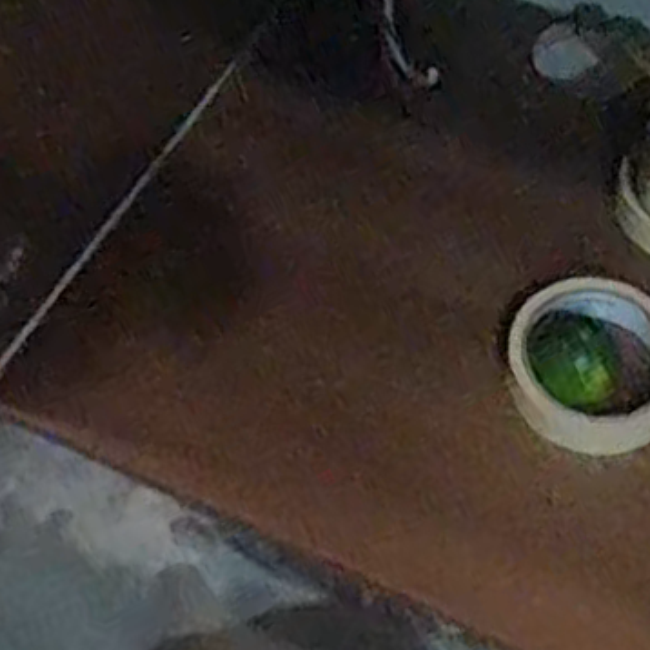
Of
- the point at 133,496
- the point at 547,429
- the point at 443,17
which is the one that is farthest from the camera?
the point at 133,496

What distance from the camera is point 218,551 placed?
816 millimetres

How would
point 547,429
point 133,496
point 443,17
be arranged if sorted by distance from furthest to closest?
point 133,496 → point 443,17 → point 547,429

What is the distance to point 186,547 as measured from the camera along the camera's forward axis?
32.29 inches

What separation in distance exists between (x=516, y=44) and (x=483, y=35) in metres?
0.025

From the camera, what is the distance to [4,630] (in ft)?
2.615

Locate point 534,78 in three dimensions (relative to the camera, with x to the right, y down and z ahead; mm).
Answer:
(147, -172, 773)

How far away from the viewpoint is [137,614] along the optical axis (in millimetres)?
804

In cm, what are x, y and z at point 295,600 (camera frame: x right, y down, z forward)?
(-1.9, 18.4, 79.9)

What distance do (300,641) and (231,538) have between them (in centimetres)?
8.5

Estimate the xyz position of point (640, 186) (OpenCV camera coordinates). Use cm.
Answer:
(17.8, -7.8, 62.5)

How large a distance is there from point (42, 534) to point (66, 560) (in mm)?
25

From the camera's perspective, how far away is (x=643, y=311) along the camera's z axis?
605 millimetres

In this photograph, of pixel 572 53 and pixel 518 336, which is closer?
pixel 518 336

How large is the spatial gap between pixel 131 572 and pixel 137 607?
0.023 m

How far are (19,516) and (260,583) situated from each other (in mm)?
175

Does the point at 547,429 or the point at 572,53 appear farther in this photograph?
the point at 572,53

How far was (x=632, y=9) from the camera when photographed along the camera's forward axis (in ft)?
2.440

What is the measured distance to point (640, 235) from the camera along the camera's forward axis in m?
0.623

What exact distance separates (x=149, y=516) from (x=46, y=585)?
0.080m

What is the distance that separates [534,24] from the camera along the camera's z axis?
0.746 meters

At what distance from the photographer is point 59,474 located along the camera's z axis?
0.843 meters
